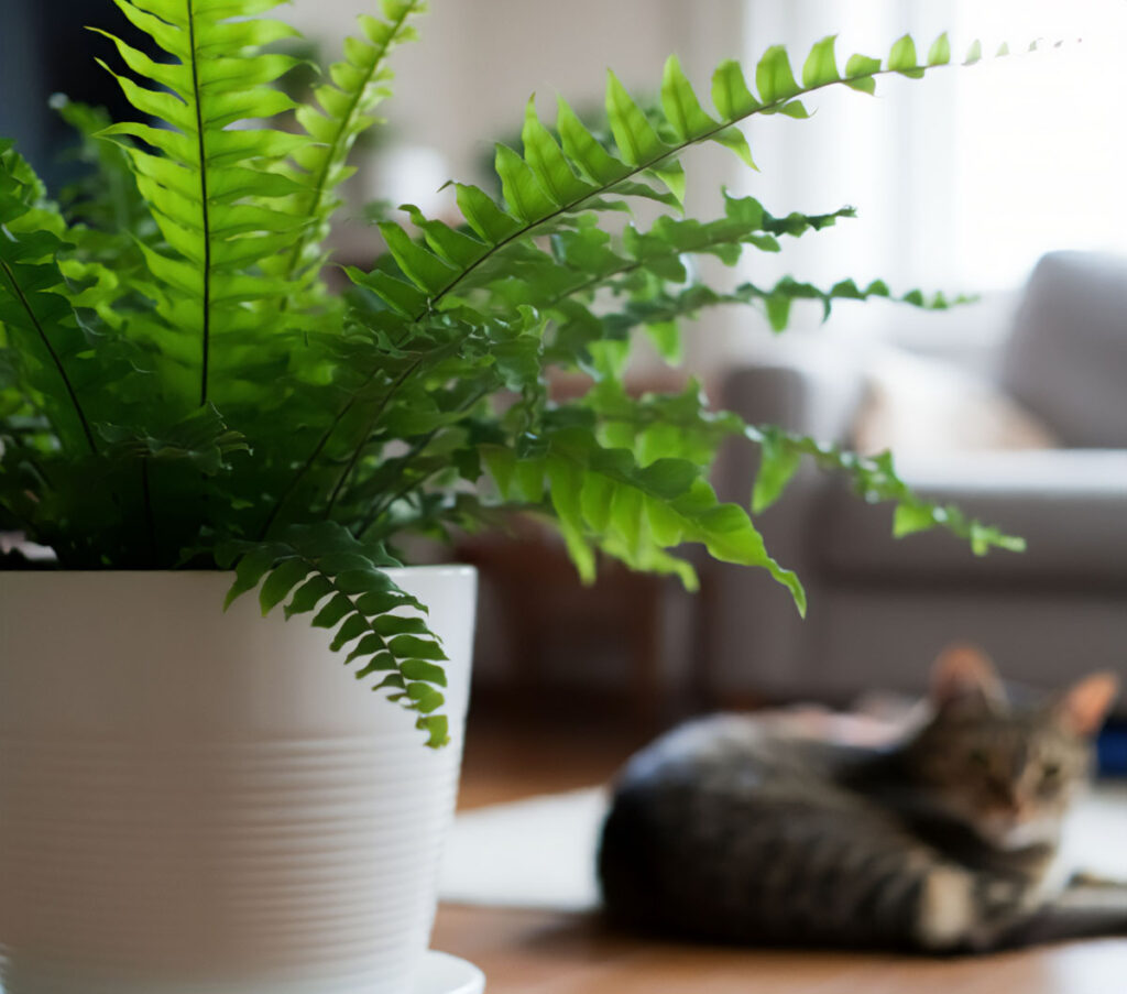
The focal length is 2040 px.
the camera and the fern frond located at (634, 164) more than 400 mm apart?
yes
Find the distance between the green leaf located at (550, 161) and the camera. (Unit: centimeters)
Roughly 73.5 cm.
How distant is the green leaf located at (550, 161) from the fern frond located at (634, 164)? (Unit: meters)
I'd say 0.030 m.
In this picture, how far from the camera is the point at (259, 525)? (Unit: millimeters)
798 mm, roughly.
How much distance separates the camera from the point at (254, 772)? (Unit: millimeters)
Looks like 777 mm.
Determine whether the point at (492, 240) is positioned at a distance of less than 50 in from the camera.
yes
